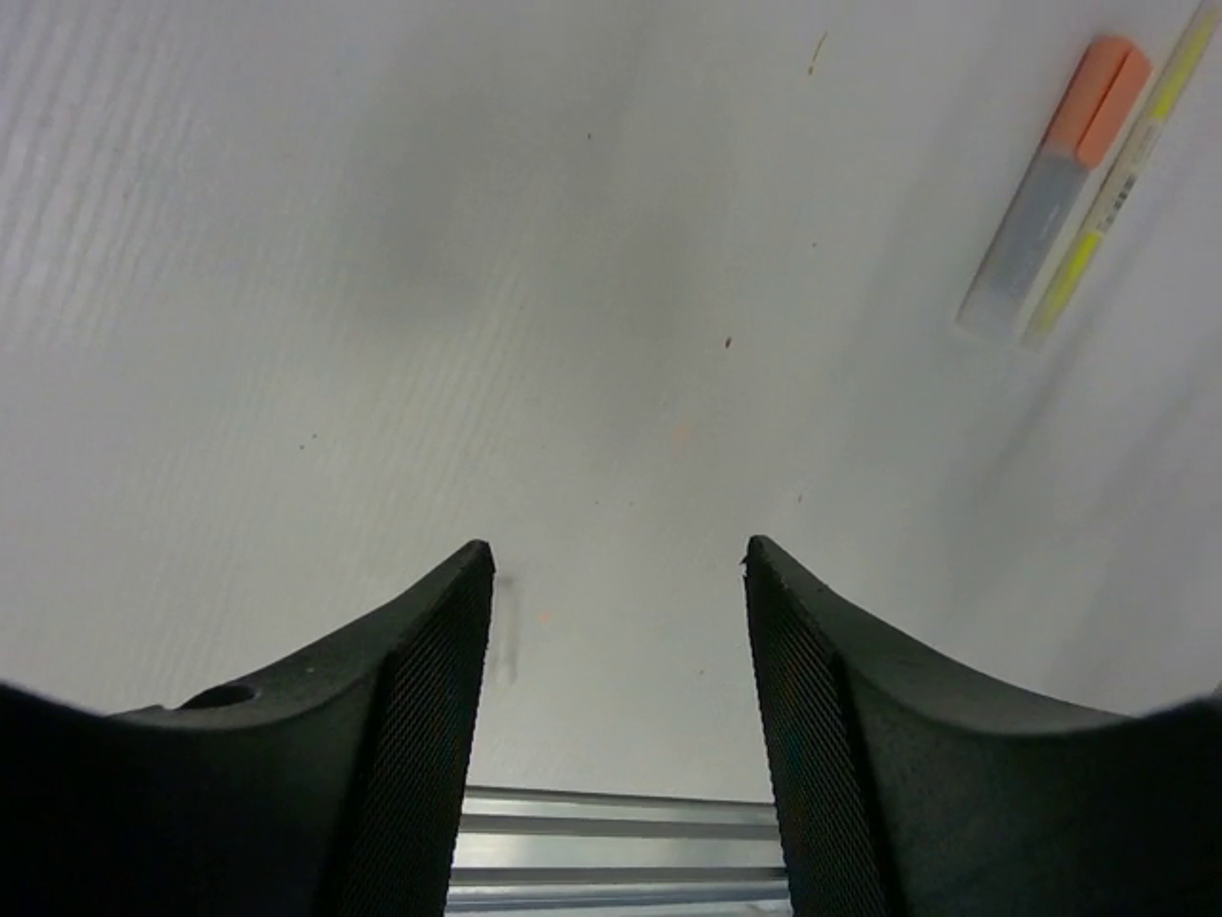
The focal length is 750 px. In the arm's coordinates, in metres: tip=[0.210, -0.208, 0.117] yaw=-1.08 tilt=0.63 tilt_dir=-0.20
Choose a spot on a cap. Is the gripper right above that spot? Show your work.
Cap: pixel (1098, 96)
Going straight down, the gripper lands at: (473, 395)
Error right in the image: about 0.241 m
Error up in the image: about 0.091 m
Image right, in the arm's axes = (cos(yaw), sin(yaw)) = (cos(-1.08), sin(-1.08)) = (0.471, -0.882)
Image up, in the arm's axes = (-sin(yaw), cos(yaw)) = (0.882, 0.471)
Move = error right * image right + error up * image up = 0.241 * (0.471, -0.882) + 0.091 * (0.882, 0.471) = (0.194, -0.170) m
New position = tip + move = (0.210, -0.208) + (0.194, -0.170) = (0.404, -0.378) m
Distance to move = sqrt(0.194^2 + (-0.170)^2) = 0.258 m
Lined up (within 0.02 m)? 0.258 >= 0.02, so no
